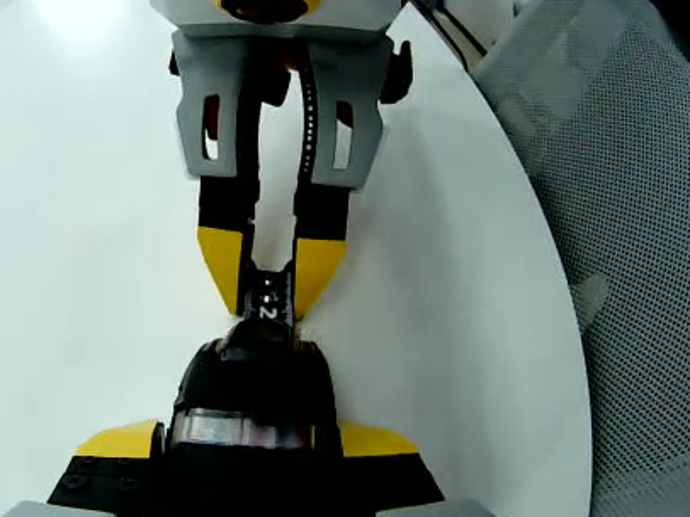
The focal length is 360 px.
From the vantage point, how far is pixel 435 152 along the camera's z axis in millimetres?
252

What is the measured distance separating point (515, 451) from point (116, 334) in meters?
0.221

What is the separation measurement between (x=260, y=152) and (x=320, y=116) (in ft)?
0.367

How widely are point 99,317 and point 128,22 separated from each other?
0.433m

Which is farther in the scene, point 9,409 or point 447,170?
point 447,170

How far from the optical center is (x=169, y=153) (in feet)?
0.737

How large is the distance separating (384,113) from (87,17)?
52.4 centimetres

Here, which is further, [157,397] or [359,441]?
[157,397]

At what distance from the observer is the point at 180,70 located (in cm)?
12.4

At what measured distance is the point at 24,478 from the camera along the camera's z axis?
0.350 ft

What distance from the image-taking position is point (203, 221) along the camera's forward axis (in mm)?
150

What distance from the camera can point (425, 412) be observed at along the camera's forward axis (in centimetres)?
16.3

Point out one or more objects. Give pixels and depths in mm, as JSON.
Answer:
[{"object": "black tape measure", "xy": [250, 500], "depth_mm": 68}, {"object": "blade", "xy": [269, 308], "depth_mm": 170}, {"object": "white table", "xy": [29, 279], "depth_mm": 163}]

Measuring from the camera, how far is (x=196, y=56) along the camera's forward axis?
122 millimetres

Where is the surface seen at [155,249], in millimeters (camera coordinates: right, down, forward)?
(-108, -5, 187)

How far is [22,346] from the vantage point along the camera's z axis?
0.143m

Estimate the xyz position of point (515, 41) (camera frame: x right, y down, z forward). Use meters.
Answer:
(0.187, -0.211, 0.291)
